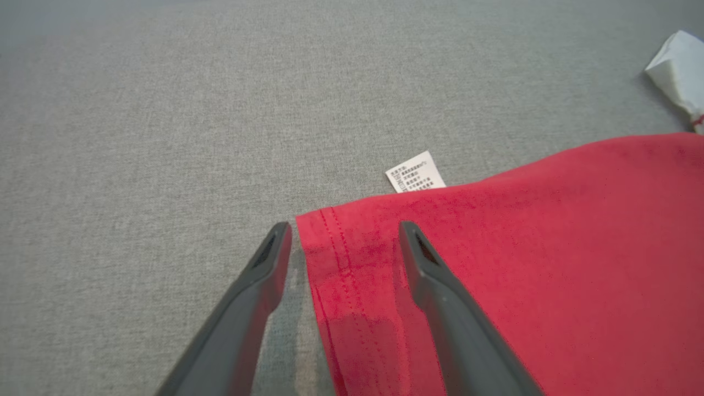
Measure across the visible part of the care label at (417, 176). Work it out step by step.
Physical span ≈ 2.8 cm
Edge pixels: (394, 188), (437, 167)
Apparent span = √((437 - 394)² + (188 - 167)²) = 48 px
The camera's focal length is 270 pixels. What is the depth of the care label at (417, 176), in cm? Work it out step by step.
Depth = focal length · physical span / apparent span = 270 · 2.8 / 48 = 15.8 cm
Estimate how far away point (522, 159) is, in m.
0.16
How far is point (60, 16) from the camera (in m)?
0.24
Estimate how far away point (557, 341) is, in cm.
11.2
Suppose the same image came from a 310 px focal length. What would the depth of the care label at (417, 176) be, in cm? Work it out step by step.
Depth = focal length · physical span / apparent span = 310 · 2.8 / 48 = 18.1 cm
